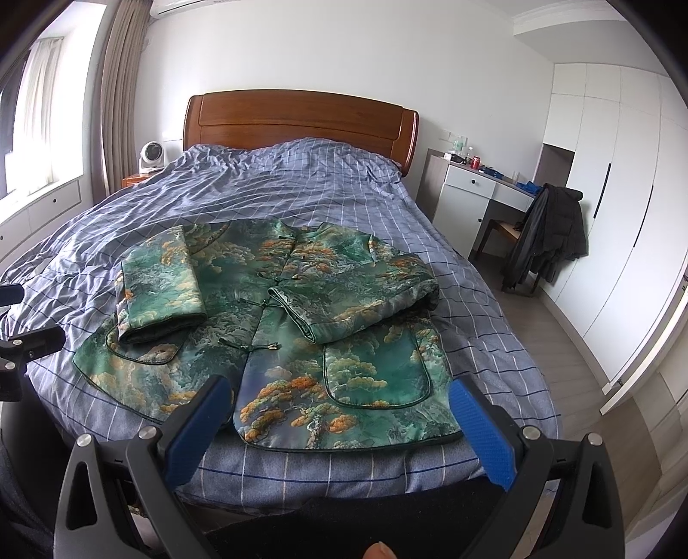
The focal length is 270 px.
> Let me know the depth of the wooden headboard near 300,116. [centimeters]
Its depth is about 158.2 centimeters.
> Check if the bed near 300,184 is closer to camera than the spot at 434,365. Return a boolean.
false
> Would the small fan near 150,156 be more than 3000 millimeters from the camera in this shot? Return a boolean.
false
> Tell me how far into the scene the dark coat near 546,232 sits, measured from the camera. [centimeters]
Around 136.2 centimeters.
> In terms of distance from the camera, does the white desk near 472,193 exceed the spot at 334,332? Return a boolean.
true
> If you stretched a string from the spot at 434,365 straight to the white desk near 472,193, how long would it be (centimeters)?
My estimate is 172.9 centimeters.
